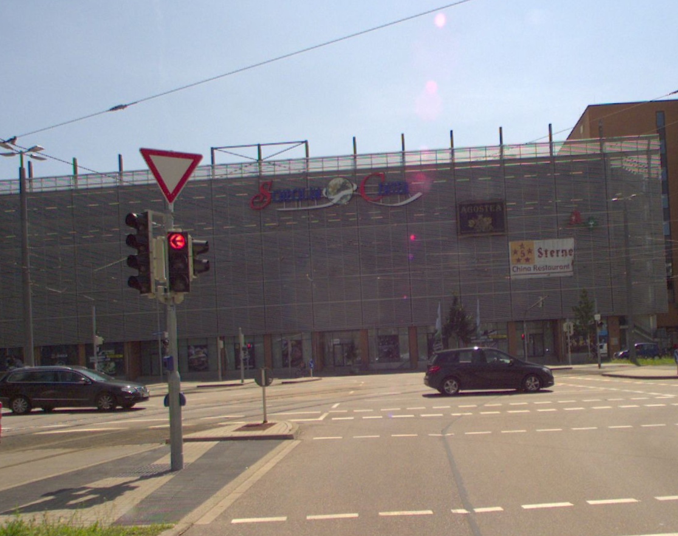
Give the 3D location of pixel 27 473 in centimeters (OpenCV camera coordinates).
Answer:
(-423, 279, 820)

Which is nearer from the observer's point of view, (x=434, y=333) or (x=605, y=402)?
(x=605, y=402)

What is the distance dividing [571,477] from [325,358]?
60.8 metres

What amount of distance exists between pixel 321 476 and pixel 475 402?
384 inches

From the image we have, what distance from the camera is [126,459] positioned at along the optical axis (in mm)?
9012

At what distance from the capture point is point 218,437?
10544 mm

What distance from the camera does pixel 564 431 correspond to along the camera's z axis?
33.6 feet

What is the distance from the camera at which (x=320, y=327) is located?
2541 inches

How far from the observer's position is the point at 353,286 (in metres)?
64.8

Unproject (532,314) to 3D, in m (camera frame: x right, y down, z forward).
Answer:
(20.85, 4.86, 61.21)

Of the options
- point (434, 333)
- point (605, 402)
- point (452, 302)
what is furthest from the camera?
point (434, 333)

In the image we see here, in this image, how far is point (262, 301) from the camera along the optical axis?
65.9m

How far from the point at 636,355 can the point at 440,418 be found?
3670 cm

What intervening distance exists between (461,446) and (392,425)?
3.04 meters

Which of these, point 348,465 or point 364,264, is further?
point 364,264

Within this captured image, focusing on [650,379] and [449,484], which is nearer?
[449,484]

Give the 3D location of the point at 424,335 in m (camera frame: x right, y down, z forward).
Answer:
(9.50, 7.29, 63.26)

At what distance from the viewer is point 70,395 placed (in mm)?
19352

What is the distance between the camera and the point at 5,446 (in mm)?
11649

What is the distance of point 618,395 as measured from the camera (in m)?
16.2

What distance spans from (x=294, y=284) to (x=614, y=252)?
3457cm

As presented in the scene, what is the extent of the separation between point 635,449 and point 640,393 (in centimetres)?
976

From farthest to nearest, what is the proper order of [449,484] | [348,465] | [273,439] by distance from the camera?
[273,439] > [348,465] > [449,484]
